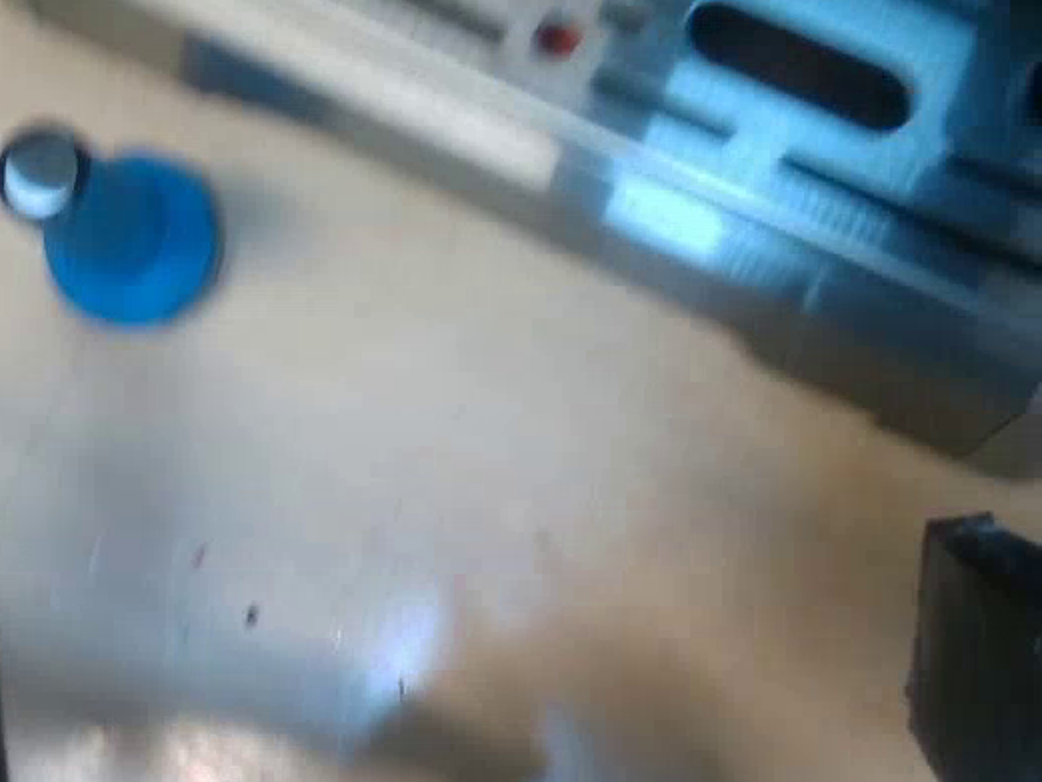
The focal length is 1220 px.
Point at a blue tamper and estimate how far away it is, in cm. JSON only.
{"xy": [127, 235], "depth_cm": 32.7}
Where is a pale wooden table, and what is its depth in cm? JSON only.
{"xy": [423, 451], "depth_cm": 34.7}
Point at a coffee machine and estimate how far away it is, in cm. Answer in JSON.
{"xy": [563, 91], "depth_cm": 29.5}
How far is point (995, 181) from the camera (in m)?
0.278
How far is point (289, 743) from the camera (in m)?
0.340
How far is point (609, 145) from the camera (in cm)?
29.2
